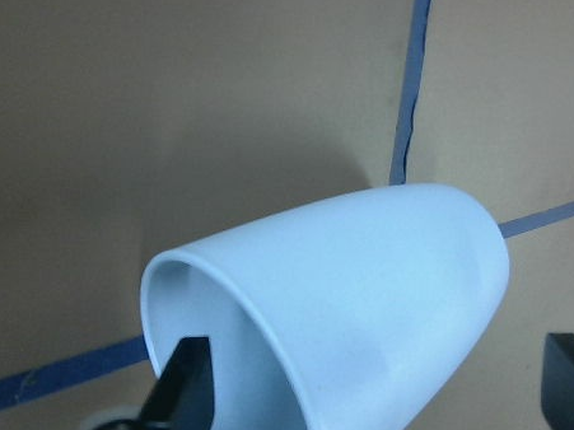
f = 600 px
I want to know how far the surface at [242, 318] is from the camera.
About 18.9 centimeters.
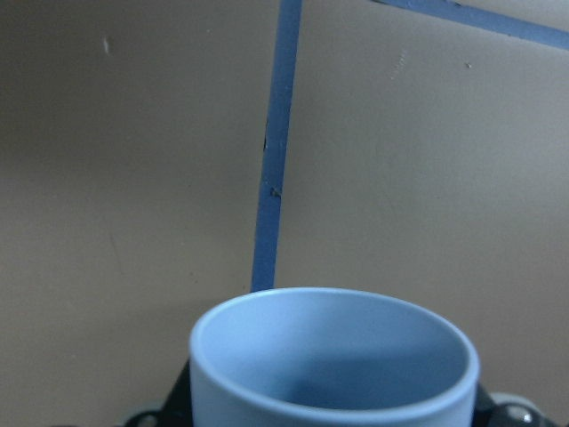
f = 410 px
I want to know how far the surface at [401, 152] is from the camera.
About 19.9 centimeters.
